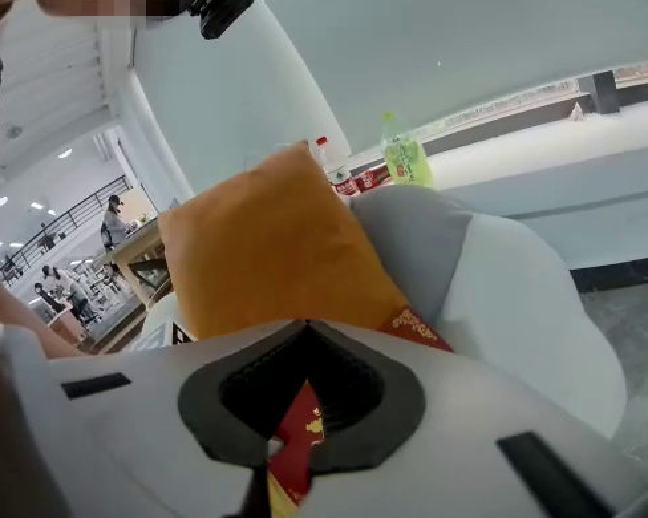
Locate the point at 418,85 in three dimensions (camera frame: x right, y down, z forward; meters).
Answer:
(0.279, -0.466, 0.408)

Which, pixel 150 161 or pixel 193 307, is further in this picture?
pixel 150 161

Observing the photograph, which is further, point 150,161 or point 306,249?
point 150,161

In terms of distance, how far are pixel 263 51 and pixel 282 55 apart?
0.358 ft

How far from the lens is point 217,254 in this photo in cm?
30.9

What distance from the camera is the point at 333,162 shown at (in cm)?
54.7

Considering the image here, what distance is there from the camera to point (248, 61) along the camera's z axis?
2.041 feet

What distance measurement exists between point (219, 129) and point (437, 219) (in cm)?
133.6

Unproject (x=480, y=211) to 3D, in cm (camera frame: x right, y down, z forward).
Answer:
(35.4, -9.2, 38.7)

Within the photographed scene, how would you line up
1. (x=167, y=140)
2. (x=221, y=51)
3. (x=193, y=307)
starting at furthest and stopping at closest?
(x=167, y=140), (x=221, y=51), (x=193, y=307)

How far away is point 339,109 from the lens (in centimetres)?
57.2

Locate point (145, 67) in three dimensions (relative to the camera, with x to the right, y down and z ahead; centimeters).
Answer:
(-161.3, -165.9, 88.2)

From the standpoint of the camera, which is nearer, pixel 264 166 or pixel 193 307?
pixel 193 307

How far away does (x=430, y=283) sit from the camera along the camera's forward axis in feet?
1.150

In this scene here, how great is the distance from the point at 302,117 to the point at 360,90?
1.148 feet

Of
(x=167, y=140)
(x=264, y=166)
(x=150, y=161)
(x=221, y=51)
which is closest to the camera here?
(x=264, y=166)

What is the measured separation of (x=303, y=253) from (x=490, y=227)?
0.342 m

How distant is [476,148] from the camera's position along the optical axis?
471 mm

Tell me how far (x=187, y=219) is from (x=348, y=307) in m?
0.332

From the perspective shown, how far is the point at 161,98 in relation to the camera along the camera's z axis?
108.0 cm

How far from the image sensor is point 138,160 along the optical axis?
6.837ft

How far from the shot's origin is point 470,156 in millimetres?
452

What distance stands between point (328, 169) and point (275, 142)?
553 mm
